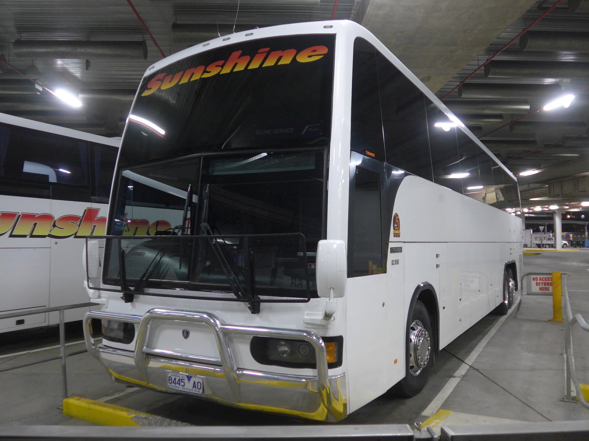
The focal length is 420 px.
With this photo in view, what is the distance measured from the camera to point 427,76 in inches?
392

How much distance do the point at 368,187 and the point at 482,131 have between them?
16070mm

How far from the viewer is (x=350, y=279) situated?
10.6 ft

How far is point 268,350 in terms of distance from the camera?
10.5 ft

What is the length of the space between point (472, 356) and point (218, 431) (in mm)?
5775

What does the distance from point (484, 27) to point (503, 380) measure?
622cm

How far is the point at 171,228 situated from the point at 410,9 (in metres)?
6.04

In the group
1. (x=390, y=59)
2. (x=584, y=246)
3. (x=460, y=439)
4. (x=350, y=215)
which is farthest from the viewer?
(x=584, y=246)

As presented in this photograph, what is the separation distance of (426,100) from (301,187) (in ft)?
9.66

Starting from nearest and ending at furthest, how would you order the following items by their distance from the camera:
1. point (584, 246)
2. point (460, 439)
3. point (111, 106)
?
point (460, 439)
point (111, 106)
point (584, 246)

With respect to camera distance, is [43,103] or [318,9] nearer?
[318,9]

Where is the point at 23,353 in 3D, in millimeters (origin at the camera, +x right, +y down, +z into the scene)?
(-4653, 2282, 7203)

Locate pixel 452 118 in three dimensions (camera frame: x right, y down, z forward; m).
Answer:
(2.47, -1.59, 6.55)

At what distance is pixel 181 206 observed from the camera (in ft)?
12.2

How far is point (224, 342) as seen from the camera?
3.17 m

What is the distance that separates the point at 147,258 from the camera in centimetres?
366

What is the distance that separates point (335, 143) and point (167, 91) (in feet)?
6.40

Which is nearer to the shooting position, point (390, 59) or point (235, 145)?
point (235, 145)

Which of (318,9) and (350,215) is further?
(318,9)

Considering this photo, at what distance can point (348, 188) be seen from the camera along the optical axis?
10.5 feet

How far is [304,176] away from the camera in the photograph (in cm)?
335

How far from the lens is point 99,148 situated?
8.27 metres

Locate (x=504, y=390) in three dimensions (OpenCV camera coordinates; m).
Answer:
(2.55, 2.07, 5.09)
